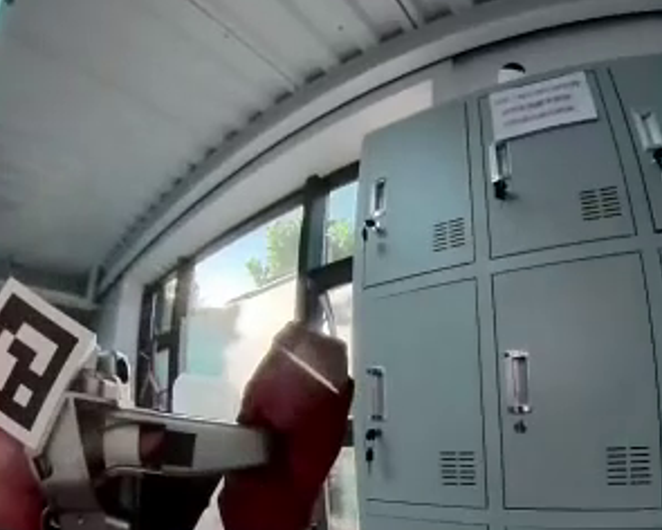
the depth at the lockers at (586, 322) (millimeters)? About 420 mm from the camera.
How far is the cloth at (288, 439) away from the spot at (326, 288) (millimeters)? I get 1726 mm.
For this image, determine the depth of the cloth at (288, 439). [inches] Its depth is about 7.8 in.
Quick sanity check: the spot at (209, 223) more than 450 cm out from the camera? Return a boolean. False
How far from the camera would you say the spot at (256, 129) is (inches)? About 86.2 in from the camera.
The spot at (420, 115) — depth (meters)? Depth: 0.843 m.
